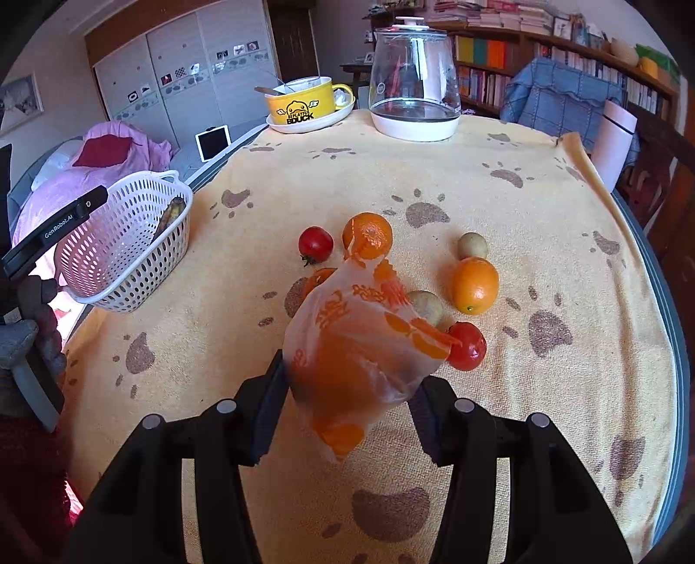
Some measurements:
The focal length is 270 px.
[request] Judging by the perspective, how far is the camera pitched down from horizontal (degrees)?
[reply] 51 degrees.
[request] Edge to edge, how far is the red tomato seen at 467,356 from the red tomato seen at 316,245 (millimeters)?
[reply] 113 millimeters.
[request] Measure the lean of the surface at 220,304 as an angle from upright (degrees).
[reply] 90 degrees.
